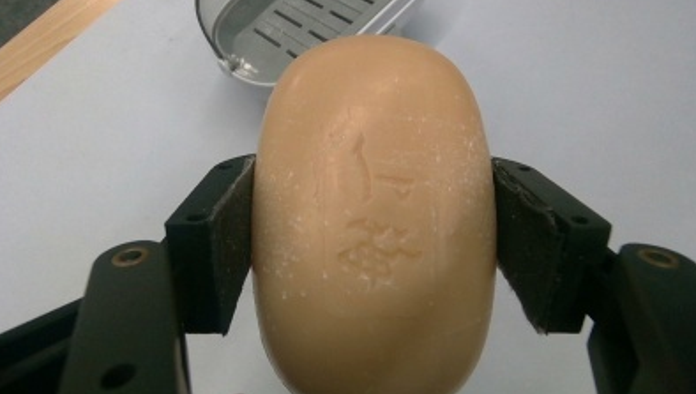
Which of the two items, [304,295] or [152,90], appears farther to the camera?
[152,90]

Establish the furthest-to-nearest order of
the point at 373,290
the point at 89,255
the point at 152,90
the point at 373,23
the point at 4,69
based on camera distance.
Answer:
1. the point at 4,69
2. the point at 152,90
3. the point at 89,255
4. the point at 373,23
5. the point at 373,290

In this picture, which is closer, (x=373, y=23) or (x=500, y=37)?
(x=373, y=23)

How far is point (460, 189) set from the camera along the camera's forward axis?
8.0cm

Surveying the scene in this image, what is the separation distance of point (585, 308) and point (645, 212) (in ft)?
0.563

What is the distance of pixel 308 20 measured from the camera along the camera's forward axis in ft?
0.633

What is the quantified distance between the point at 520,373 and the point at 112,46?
1.036 feet

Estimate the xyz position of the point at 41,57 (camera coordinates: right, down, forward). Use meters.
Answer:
(-0.231, -0.105, 0.285)

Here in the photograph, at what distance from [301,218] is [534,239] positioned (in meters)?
0.048

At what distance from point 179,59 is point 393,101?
0.218m

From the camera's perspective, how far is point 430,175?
0.079 m

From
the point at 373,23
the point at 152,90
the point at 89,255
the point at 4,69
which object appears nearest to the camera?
the point at 373,23

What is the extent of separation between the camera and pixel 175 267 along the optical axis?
0.235 ft

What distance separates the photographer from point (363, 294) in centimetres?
7.5

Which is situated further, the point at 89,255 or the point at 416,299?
the point at 89,255

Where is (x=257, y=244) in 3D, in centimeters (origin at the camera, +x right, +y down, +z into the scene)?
(-2.0, 1.1, 8.5)

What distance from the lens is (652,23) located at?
0.755ft

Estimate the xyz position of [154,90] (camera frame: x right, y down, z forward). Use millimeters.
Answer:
(-124, -68, 244)

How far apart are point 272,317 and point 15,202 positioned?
239 millimetres

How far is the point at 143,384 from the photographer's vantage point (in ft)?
0.152

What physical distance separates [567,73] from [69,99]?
31.3 centimetres

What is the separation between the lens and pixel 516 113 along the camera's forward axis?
222 mm

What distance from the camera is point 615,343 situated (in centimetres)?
6.7
